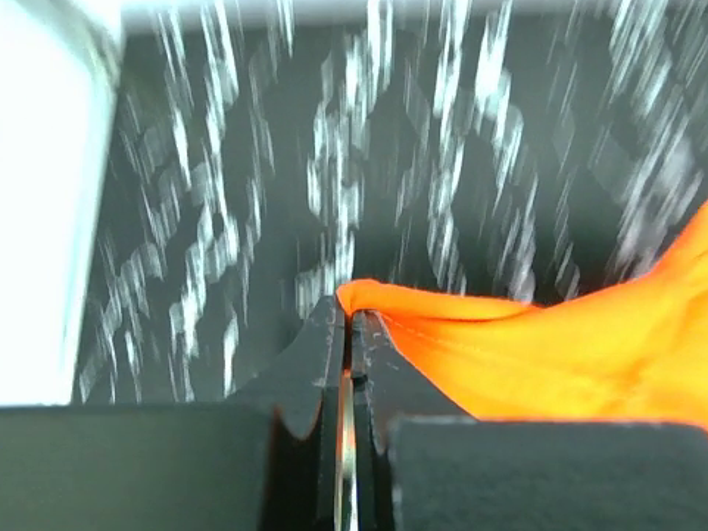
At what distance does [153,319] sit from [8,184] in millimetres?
176

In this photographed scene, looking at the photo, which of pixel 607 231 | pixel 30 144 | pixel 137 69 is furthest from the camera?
pixel 137 69

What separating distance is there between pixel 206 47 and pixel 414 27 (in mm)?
212

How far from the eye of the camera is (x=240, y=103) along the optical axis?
56.0 centimetres

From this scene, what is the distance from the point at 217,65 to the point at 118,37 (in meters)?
0.12

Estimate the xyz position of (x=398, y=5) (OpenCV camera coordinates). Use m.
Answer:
(0.044, -0.258, 0.556)

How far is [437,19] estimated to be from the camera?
54.7 cm

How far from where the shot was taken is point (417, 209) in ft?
1.68

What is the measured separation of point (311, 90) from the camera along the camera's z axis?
0.55 metres

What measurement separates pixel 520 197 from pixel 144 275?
0.35 meters

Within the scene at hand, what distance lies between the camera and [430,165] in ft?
1.70

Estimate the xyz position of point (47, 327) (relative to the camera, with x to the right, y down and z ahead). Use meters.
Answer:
(-0.288, 0.058, 0.540)

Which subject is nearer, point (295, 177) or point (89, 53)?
point (295, 177)

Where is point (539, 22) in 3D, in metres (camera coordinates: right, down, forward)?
(0.176, -0.231, 0.532)

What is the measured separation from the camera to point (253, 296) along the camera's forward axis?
0.52 metres

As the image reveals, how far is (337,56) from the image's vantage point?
55.5 centimetres

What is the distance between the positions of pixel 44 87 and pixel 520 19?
18.28 inches

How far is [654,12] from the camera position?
51.7cm

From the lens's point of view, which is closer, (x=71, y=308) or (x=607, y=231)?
(x=607, y=231)

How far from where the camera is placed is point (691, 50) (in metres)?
0.51

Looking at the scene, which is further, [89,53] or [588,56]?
[89,53]

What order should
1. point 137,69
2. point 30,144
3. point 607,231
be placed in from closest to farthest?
point 607,231 < point 30,144 < point 137,69

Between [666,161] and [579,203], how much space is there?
84mm
